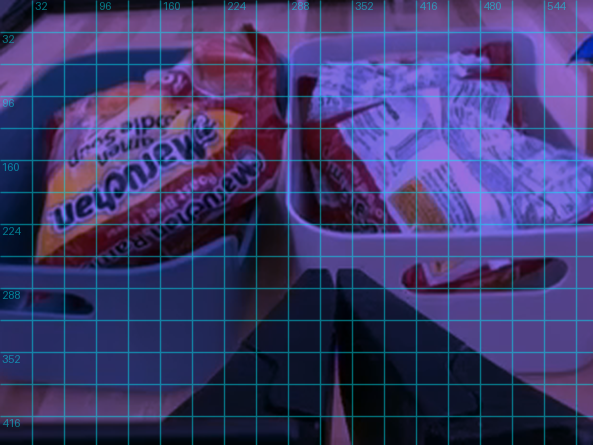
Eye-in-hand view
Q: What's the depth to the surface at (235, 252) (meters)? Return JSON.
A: {"answer_m": 0.230}
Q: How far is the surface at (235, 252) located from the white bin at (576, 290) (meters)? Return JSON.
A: {"answer_m": 0.125}
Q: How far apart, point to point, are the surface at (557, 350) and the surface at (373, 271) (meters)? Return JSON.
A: {"answer_m": 0.086}
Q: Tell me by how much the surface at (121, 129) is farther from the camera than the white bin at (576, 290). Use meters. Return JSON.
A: {"answer_m": 0.039}
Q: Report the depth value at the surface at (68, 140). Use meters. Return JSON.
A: {"answer_m": 0.308}
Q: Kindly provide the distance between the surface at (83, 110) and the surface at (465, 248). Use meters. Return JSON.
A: {"answer_m": 0.206}
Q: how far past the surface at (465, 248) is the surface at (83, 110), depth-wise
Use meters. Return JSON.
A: {"answer_m": 0.097}
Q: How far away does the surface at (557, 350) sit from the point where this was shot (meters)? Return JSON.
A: {"answer_m": 0.253}
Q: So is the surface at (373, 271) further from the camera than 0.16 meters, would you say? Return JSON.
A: {"answer": true}
